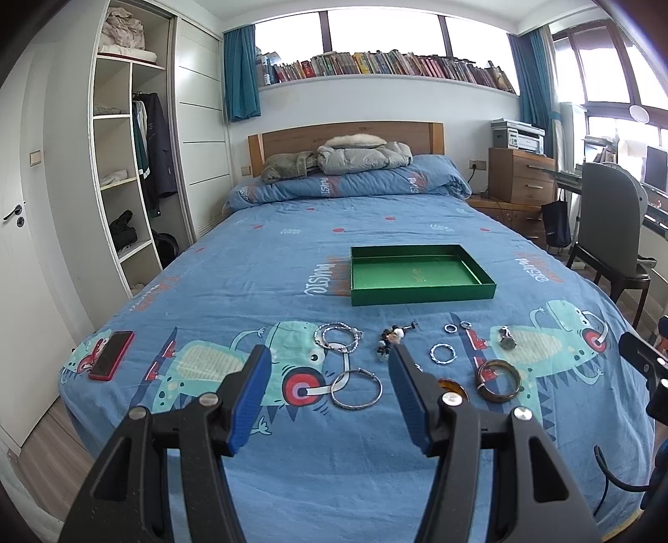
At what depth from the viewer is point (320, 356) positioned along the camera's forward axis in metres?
0.387

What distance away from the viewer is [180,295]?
23.82 inches

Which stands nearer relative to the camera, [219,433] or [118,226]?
[219,433]

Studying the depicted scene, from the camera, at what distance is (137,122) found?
95.5 cm

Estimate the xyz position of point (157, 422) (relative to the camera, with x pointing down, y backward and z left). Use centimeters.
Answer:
(4.7, -6.2, 5.8)

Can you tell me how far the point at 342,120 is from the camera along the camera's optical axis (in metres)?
1.749

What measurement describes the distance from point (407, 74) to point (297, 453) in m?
2.351

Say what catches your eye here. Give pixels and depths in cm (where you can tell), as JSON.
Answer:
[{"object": "red phone", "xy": [112, 355]}, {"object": "empty green tray", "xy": [421, 292], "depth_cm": 45.9}, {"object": "bead string", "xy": [392, 338]}, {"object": "headboard", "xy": [383, 129], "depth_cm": 170.8}, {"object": "silver bangle", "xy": [356, 404]}]

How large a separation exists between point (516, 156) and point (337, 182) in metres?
1.395

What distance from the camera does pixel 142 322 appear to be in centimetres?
51.0

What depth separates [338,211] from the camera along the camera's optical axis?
1183 millimetres

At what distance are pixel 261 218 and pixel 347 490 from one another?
1.207 m

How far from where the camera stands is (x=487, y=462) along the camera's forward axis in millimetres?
203

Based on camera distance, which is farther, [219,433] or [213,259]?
[213,259]

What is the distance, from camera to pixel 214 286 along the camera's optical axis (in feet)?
2.043

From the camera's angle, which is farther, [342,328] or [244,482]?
[342,328]

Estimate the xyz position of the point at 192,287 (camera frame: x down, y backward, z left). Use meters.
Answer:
(0.017, -0.632, 0.378)

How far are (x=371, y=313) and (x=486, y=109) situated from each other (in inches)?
89.08
